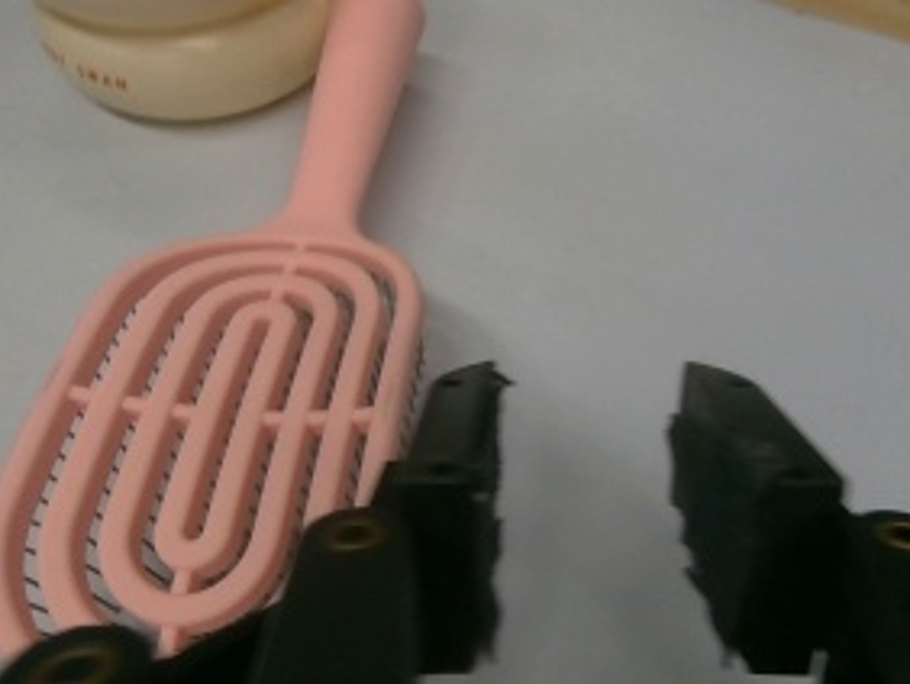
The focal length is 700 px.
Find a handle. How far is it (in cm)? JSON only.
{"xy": [330, 162], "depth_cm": 19.2}
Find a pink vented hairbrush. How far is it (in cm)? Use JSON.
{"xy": [214, 427], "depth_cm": 13.8}
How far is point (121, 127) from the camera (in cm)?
23.4
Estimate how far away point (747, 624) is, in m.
0.079
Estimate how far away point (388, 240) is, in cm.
21.0
